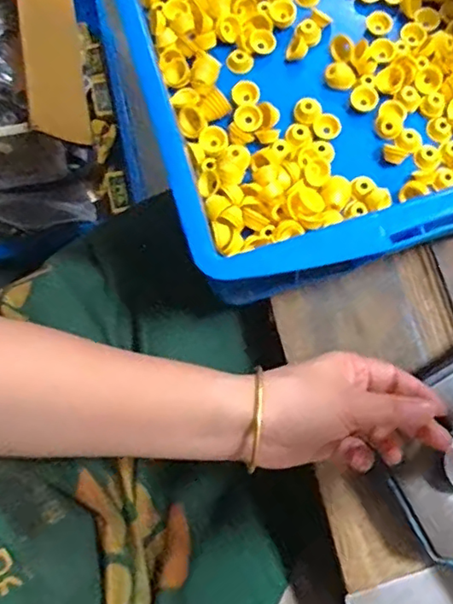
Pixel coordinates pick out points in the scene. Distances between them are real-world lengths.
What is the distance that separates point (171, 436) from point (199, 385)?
3.4cm

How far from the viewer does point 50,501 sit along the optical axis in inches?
15.95

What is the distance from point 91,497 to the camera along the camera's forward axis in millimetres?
407

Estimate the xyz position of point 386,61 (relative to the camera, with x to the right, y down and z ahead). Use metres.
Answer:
(0.149, -0.225, 0.504)

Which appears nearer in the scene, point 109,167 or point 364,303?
point 364,303

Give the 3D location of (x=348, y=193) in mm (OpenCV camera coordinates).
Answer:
(104, -92, 470)

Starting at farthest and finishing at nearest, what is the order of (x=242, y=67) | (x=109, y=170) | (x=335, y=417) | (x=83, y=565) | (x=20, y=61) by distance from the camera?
(x=109, y=170)
(x=20, y=61)
(x=242, y=67)
(x=83, y=565)
(x=335, y=417)

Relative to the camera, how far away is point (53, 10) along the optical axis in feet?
2.97

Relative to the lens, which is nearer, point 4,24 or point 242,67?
point 242,67

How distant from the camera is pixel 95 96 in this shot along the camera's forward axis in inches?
40.34

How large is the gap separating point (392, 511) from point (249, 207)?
10.62 inches

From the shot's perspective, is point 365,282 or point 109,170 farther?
point 109,170

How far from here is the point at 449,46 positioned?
0.49 meters

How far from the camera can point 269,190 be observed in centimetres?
46.8

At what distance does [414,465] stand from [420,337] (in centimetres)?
11.0

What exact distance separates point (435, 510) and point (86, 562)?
9.31 inches

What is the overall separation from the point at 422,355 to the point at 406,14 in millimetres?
323

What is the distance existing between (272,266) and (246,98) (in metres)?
0.21

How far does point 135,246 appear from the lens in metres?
0.54

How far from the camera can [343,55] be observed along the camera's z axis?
0.51 meters

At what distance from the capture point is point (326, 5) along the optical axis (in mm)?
533

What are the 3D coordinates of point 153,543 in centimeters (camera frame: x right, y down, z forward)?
(-5.1, 17.7, 45.3)

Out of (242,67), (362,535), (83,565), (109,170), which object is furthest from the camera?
(109,170)
